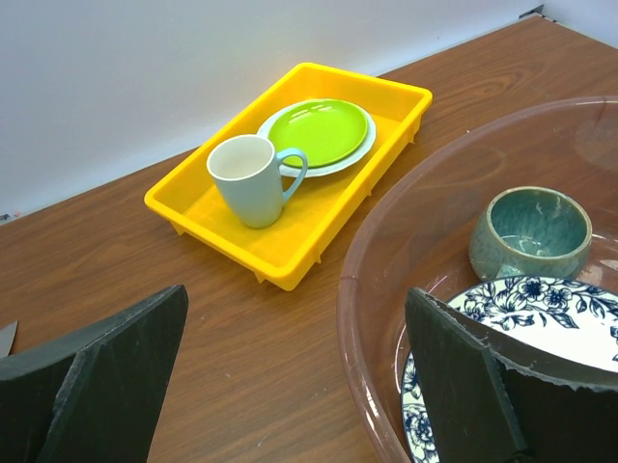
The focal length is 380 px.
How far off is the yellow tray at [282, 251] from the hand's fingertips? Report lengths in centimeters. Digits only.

33.7

